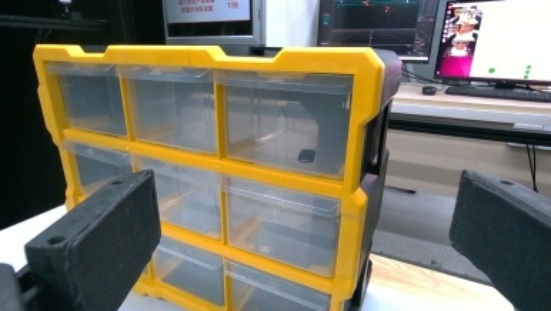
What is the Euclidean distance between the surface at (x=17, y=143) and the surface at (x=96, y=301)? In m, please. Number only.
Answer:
1.61
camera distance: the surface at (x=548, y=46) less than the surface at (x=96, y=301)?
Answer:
No.
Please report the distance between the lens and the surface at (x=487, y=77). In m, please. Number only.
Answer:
1.42
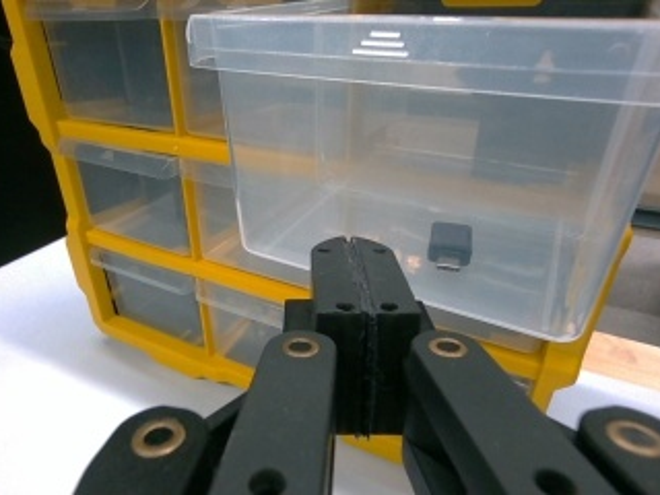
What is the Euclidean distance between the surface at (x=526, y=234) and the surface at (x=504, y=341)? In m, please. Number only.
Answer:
0.15
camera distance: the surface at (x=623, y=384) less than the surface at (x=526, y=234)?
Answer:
No.
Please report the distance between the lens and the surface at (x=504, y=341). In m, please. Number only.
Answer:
0.26
